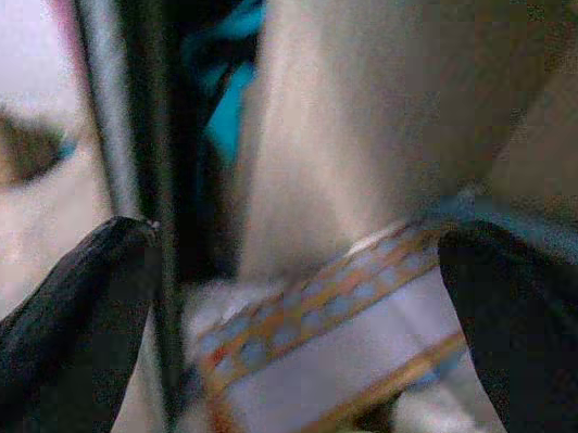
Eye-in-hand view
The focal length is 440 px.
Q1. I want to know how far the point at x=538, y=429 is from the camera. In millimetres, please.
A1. Estimated at 74 millimetres.

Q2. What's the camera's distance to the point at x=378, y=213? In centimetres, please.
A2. Estimated at 62 centimetres.

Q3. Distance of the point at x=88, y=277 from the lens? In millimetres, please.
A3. I'd say 68 millimetres.

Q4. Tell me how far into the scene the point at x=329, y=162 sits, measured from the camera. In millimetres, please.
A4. 496 millimetres.

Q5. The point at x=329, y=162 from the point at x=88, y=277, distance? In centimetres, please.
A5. Estimated: 44 centimetres.

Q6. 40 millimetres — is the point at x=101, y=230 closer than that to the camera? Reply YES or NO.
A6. NO

